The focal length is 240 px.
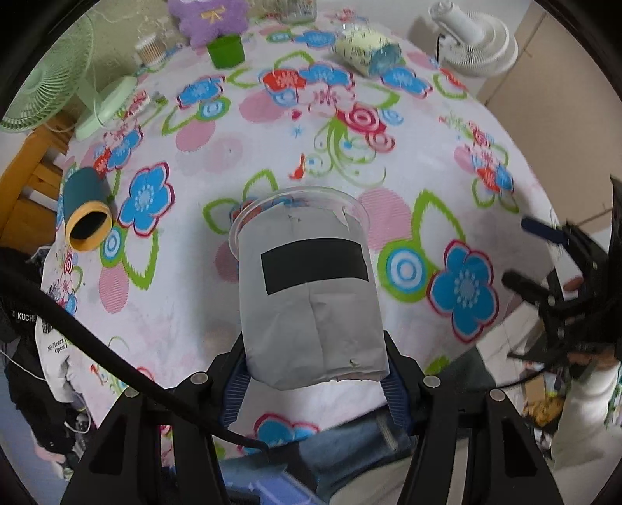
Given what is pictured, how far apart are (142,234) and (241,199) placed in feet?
0.385

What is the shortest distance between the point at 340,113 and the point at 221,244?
0.188 metres

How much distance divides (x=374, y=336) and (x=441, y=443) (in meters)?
0.047

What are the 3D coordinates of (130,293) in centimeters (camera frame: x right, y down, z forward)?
(-18.9, 2.3, 19.3)

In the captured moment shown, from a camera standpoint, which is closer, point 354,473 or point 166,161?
point 166,161

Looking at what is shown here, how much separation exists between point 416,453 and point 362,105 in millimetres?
300

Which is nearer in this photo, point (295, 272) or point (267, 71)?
point (295, 272)

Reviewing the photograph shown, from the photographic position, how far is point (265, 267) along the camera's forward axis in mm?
92

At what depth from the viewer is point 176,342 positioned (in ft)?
0.607

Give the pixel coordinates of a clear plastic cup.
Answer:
(311,288)

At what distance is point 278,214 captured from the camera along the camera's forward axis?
0.325ft

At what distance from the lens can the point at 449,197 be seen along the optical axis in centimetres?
20.4

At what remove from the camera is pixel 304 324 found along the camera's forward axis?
0.266 feet

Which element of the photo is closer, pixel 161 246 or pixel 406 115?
pixel 161 246

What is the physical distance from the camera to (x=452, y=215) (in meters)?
0.201

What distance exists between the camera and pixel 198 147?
0.217 meters

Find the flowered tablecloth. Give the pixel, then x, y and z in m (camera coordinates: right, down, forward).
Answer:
[389,163], at (0.074, -0.105, 0.210)

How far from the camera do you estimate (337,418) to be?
0.174 metres

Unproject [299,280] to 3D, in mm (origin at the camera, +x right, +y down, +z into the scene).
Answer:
(-5, 3, 87)
